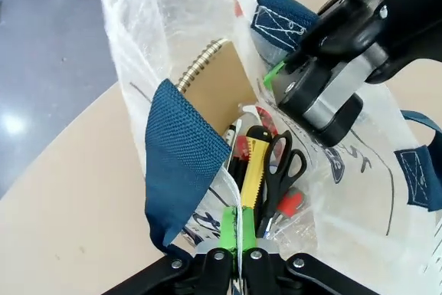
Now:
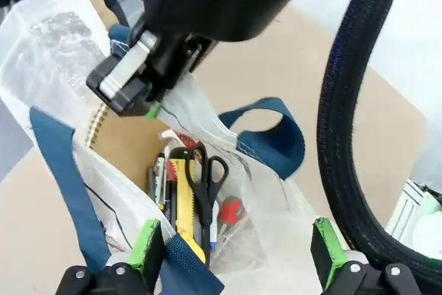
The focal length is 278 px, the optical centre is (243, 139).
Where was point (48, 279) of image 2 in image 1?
[97, 238]
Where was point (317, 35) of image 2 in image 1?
hidden
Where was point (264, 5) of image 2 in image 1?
moved
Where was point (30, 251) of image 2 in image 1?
[80, 209]
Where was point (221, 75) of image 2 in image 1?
hidden
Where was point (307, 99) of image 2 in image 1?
hidden
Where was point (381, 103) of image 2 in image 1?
out of view
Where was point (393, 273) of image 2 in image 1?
on the gripper
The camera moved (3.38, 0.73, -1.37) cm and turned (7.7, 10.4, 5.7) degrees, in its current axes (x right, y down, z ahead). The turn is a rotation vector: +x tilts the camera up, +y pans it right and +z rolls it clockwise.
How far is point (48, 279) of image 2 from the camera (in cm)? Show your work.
In image 1: (97, 238)
Lens distortion: too large to triangulate
Estimated depth ≈ 32.5 cm
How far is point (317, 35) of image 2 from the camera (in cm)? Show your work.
In image 1: hidden, so can't triangulate
Estimated depth ≈ 63.3 cm
